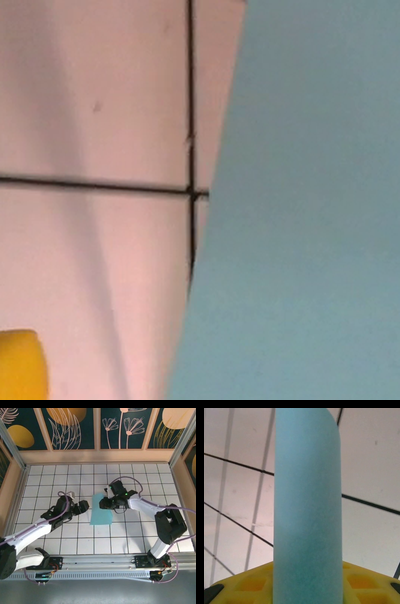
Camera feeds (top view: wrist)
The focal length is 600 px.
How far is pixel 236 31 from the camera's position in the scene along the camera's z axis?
278 millimetres

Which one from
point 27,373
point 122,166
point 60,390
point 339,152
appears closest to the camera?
point 27,373

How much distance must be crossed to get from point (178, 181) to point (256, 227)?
59 millimetres

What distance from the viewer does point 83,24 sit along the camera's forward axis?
0.780 feet

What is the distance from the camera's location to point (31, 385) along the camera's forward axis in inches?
3.79

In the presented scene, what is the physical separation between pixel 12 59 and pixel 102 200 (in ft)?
0.20

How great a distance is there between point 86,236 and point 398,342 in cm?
11.6

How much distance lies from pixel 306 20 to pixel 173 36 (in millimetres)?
76

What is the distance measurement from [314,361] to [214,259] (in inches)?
1.84

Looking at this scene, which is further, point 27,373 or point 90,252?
point 90,252

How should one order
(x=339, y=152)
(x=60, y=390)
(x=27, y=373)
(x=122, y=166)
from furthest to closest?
(x=122, y=166) > (x=60, y=390) > (x=339, y=152) > (x=27, y=373)

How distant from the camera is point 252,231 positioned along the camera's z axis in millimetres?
201

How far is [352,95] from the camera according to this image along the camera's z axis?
0.19 meters

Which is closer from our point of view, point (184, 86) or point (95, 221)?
point (95, 221)

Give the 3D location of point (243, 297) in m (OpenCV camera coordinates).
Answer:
(0.015, 0.032, 0.202)

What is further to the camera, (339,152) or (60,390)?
(60,390)

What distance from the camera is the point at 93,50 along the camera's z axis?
0.24m

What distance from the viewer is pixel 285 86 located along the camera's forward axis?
0.657 feet

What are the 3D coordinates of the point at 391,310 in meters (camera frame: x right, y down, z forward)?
(0.060, 0.035, 0.184)

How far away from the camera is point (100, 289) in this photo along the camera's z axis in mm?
228

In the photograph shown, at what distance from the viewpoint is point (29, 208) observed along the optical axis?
0.22 m

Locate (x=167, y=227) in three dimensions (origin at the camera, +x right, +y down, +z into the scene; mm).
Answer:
(-12, 11, 245)

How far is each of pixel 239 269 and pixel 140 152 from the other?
0.07m
